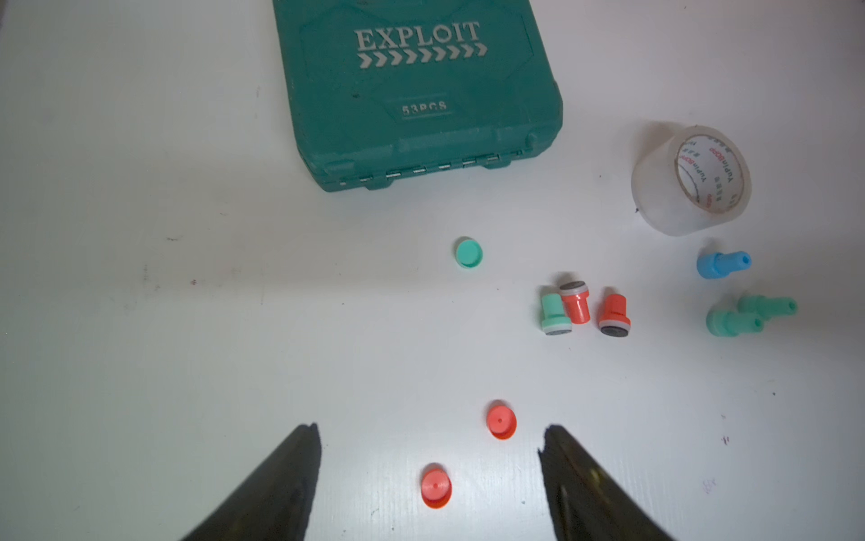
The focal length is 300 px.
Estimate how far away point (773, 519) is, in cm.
29.6
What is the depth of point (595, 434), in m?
0.286
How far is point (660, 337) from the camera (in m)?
0.313
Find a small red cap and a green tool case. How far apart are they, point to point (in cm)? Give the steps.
Small red cap: pixel (500, 418), depth: about 27.4 cm
Green tool case: pixel (421, 85), depth: about 26.5 cm
Difference in the image plane: about 28.7 cm
Depth difference = 27.4 - 26.5 = 0.9 cm
Distance = sqrt(difference in the image plane^2 + depth difference^2) = sqrt(28.7^2 + 0.9^2) = 28.7 cm
